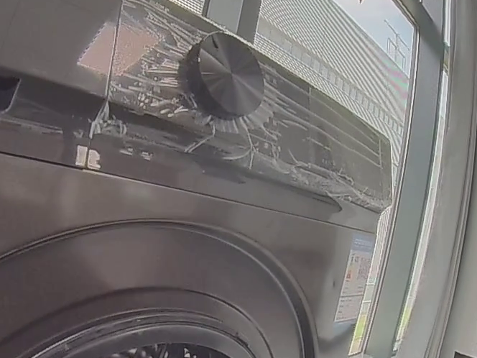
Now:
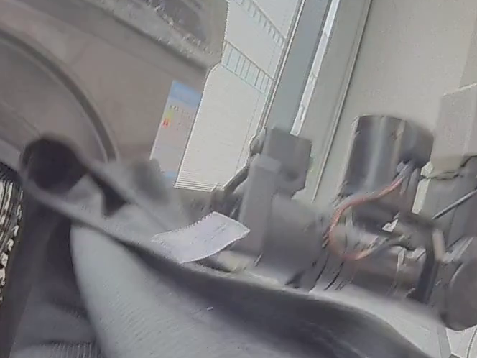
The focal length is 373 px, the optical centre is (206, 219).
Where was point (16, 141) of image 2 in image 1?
[227, 329]
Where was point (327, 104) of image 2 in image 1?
[457, 182]
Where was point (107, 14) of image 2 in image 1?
[299, 191]
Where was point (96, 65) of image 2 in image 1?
[292, 240]
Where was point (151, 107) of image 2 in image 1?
[336, 265]
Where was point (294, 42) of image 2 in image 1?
[412, 129]
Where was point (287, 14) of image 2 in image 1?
[401, 101]
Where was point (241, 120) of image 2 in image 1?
hidden
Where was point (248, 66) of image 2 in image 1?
hidden
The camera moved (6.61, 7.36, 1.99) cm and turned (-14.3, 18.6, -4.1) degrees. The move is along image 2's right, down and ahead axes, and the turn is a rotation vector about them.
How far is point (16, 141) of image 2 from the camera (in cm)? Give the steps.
Match in image 1: (227, 329)
Lens distortion: too large to triangulate
Depth: about 27.9 cm
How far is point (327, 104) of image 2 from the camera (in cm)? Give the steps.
Match in image 1: (457, 182)
Lens distortion: too large to triangulate
Depth: about 219.9 cm
